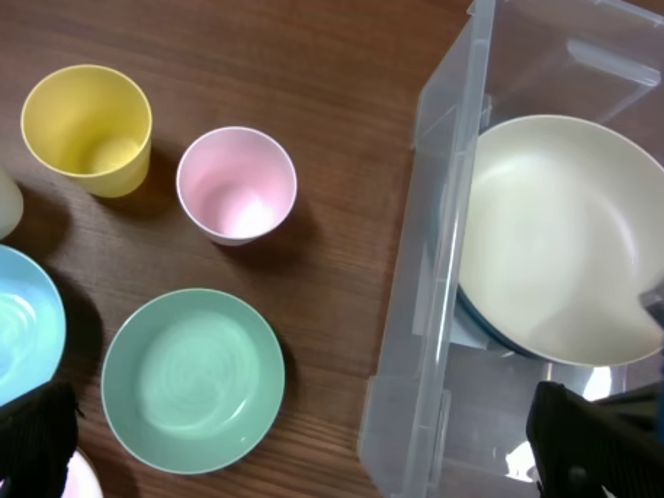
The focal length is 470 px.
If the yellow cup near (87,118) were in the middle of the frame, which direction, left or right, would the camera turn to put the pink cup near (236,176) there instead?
right
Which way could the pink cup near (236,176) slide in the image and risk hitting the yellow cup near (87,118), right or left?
left
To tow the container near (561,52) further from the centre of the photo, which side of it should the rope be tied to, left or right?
right
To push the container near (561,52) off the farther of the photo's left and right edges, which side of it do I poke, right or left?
right
